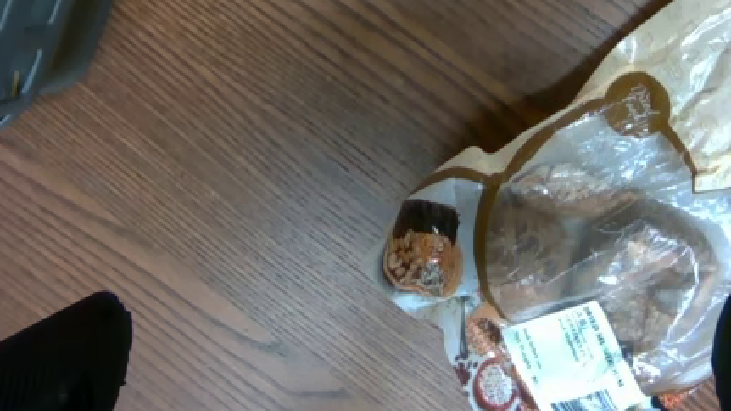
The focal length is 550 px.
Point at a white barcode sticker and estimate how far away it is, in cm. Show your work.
Position in the image: (574, 369)
Edges: (530, 389), (619, 346)
Apparent size = sqrt((619 - 530)**2 + (389 - 346)**2) = 99 px
Actual size ~ 3.8 cm
Depth = focal length * actual size / apparent size = 550 * 3.8 / 99 = 21.1 cm
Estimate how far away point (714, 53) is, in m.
0.18
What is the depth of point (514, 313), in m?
0.21
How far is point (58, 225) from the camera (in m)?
0.28
